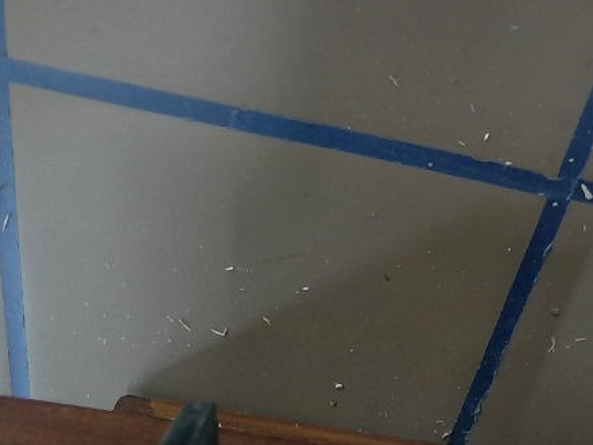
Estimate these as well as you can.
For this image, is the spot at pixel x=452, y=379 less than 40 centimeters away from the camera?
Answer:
yes
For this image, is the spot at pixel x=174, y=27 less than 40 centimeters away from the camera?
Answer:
yes
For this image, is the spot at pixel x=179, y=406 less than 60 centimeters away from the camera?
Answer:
yes
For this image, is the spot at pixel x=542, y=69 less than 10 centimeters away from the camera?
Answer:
no
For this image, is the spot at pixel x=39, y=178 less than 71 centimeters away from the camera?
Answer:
yes
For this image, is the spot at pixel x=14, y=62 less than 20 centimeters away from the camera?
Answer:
no
